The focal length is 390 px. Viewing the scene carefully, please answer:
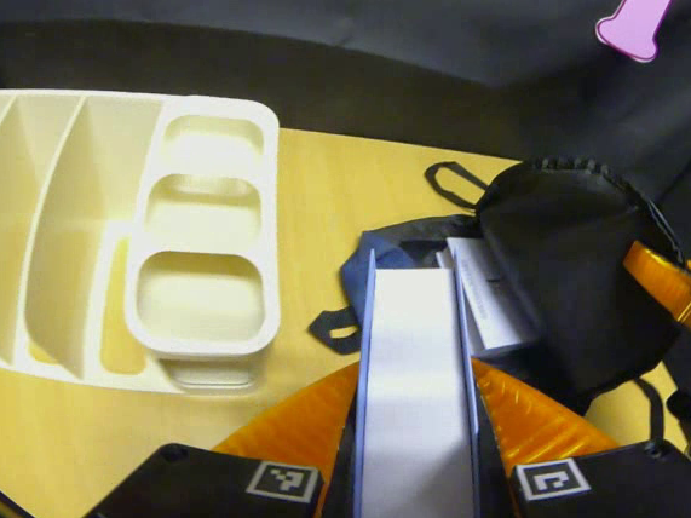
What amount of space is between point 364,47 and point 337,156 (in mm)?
199

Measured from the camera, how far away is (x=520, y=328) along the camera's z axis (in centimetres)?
35.9

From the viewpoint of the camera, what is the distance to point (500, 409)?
4.13 inches

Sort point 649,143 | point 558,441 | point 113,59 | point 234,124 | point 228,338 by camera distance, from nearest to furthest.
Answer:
point 558,441, point 228,338, point 234,124, point 113,59, point 649,143

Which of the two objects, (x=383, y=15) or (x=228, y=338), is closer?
(x=228, y=338)

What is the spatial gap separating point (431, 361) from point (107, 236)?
0.390 meters

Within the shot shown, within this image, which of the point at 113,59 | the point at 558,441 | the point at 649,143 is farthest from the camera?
the point at 649,143

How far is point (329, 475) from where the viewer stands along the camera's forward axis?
8.1cm

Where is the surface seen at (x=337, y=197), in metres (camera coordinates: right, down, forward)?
(-0.013, -0.096, 0.533)

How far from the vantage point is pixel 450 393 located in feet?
0.384

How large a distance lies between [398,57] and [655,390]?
71.9cm

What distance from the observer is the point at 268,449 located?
93 mm

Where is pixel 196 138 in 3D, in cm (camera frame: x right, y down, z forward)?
(-12.3, -10.3, 27.7)

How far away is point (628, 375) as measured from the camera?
0.253m

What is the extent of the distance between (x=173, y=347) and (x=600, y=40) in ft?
2.460

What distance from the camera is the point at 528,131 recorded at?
0.643m

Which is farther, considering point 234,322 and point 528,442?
point 234,322

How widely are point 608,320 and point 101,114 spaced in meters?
0.478

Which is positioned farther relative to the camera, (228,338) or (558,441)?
(228,338)

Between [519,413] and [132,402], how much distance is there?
32.2 centimetres

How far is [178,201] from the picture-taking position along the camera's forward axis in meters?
0.254

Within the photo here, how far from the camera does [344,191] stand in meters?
0.545

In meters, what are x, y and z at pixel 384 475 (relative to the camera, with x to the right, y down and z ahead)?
(0.007, 0.073, 0.097)
